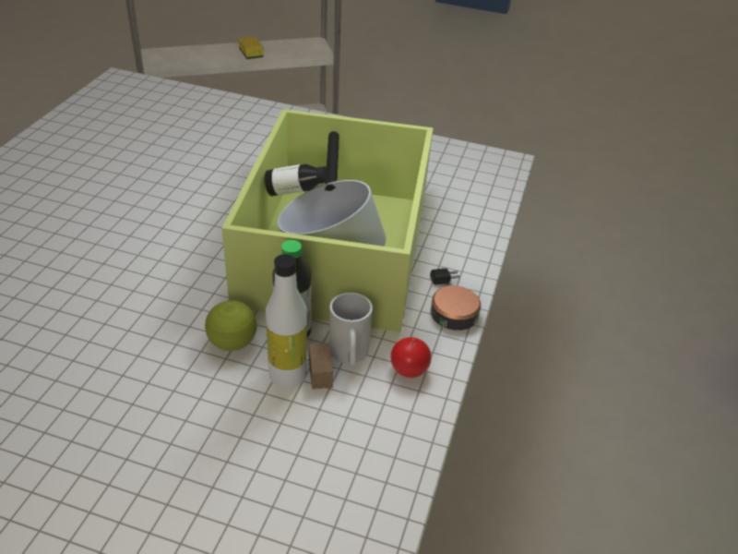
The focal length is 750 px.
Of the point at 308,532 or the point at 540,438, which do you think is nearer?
the point at 308,532

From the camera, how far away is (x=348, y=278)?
1.210 meters

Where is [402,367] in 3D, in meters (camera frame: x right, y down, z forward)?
(0.052, 0.141, 1.160)

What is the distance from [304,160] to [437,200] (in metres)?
0.289

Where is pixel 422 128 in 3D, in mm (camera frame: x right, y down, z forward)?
(103, -288, 1455)

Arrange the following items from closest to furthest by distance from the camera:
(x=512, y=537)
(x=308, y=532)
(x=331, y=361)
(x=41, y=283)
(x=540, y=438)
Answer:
(x=308, y=532), (x=331, y=361), (x=41, y=283), (x=512, y=537), (x=540, y=438)

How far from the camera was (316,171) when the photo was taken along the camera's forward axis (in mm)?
1325

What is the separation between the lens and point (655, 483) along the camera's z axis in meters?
1.830

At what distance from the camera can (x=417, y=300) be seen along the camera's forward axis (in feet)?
4.371

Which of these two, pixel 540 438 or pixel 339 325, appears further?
pixel 540 438

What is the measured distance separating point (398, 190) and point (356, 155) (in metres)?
0.115

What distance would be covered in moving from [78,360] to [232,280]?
27.2cm

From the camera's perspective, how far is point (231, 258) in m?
1.221

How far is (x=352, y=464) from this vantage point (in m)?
1.063

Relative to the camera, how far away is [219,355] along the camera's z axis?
120.6cm

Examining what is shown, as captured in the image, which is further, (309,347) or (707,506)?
(707,506)

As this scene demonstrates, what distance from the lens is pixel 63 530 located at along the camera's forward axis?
96.3 centimetres

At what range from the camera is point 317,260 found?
1.196 m

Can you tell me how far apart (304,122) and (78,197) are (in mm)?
482

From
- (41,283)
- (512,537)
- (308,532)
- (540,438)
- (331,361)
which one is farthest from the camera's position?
(540,438)

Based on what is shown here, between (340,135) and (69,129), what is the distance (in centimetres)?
66.5

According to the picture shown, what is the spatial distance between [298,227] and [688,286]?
1566mm

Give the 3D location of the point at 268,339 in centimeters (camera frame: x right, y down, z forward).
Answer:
(-14.9, 9.3, 111.3)
